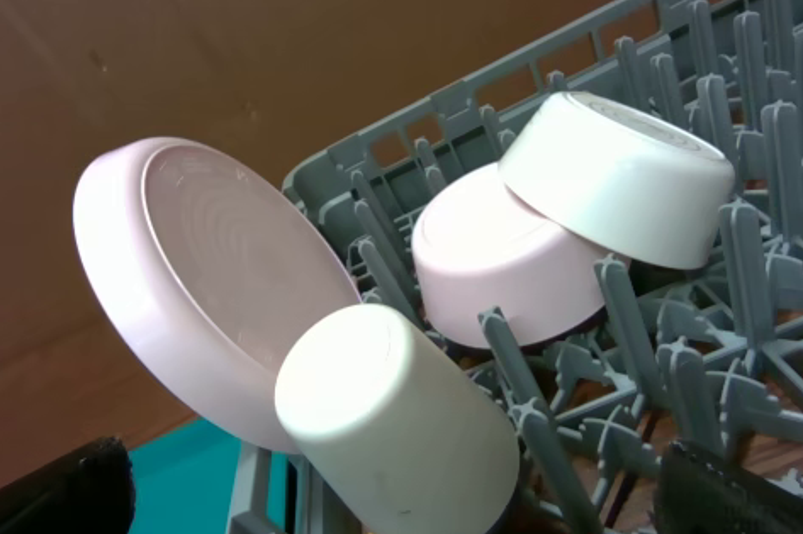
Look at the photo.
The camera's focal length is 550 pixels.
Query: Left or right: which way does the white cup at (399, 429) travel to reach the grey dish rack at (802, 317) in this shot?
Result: Right.
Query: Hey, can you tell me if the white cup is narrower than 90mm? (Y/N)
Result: Y.
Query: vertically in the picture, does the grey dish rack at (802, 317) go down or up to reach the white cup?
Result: Down.
